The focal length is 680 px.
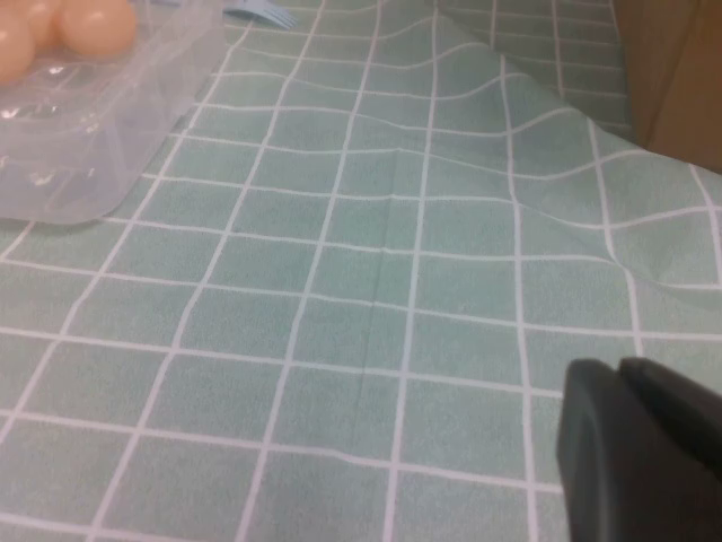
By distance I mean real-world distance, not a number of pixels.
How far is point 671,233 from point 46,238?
303 mm

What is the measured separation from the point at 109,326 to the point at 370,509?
5.37 inches

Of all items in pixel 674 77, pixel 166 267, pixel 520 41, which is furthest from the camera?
pixel 520 41

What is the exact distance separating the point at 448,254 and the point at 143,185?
166 millimetres

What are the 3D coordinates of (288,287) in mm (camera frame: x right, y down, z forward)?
(-29, 4, 309)

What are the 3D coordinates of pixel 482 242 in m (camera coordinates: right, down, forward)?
(0.064, -0.018, 0.333)

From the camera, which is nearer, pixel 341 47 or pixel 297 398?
pixel 297 398

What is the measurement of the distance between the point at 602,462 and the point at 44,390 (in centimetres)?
23.0

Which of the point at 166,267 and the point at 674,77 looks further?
the point at 674,77

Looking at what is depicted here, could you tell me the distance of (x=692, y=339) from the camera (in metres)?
0.286

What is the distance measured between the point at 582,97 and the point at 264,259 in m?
0.253

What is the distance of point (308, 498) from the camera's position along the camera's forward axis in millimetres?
233

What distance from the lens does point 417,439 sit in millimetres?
250

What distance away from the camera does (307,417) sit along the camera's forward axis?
10.12 inches

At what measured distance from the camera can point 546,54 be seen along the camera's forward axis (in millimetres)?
493

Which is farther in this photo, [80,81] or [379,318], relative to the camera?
[80,81]

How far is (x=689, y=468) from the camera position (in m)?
0.078

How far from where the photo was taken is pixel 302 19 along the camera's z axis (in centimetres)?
52.7

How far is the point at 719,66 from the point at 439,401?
236 millimetres

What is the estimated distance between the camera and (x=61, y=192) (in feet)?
1.029

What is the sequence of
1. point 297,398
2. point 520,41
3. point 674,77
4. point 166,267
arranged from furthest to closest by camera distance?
point 520,41, point 674,77, point 166,267, point 297,398

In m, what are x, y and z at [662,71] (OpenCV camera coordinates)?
(0.172, -0.115, 0.381)

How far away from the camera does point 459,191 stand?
363 mm
